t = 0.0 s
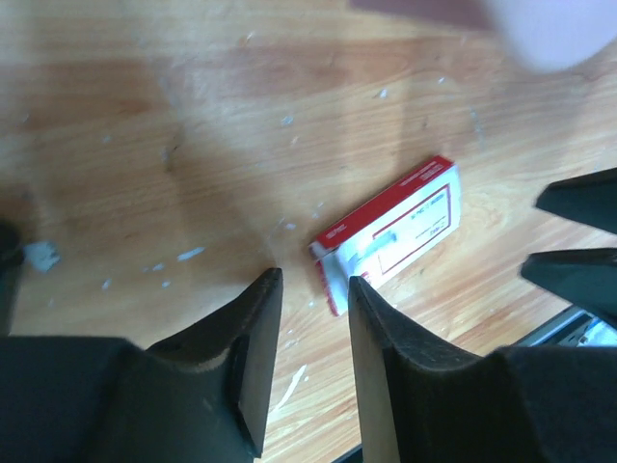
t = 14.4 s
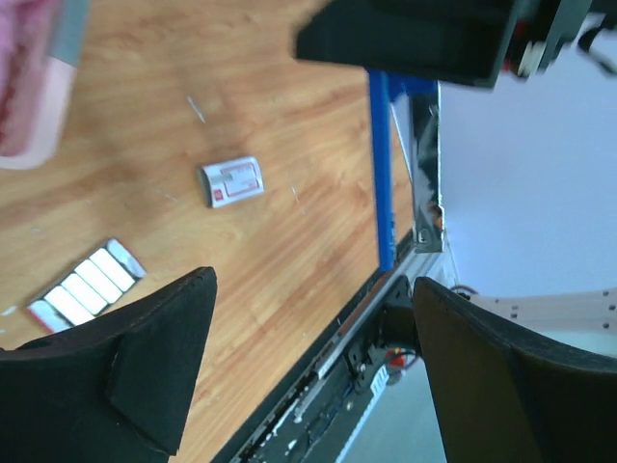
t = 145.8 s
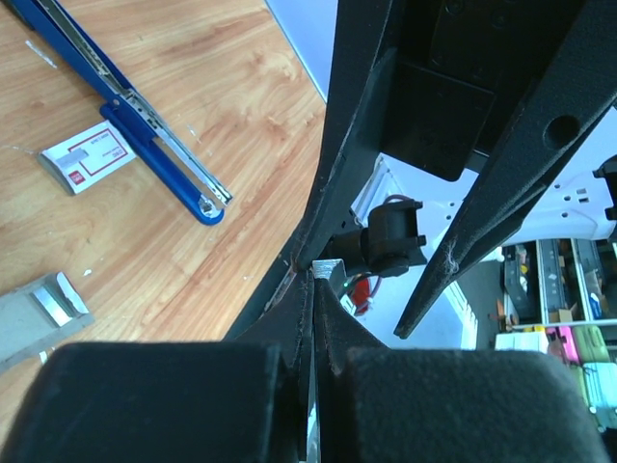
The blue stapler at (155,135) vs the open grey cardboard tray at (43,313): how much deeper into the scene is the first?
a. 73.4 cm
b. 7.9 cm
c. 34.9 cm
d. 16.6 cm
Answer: b
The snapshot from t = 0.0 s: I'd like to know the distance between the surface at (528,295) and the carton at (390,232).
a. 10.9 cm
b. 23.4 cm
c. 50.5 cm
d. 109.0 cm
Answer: b
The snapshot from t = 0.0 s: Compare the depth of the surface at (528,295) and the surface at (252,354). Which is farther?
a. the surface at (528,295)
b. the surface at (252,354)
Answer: a
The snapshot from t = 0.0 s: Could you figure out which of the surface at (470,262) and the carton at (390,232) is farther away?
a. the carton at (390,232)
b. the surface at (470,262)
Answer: b
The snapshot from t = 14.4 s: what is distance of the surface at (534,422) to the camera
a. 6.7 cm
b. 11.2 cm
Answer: a
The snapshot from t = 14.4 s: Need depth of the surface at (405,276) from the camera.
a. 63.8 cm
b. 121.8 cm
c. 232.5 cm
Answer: a
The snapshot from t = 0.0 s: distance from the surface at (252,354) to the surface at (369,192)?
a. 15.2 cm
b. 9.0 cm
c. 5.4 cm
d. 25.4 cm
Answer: b
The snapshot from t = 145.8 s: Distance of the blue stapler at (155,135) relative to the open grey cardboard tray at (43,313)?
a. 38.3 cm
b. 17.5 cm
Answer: b
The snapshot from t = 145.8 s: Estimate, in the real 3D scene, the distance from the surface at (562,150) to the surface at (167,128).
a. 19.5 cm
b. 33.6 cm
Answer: b
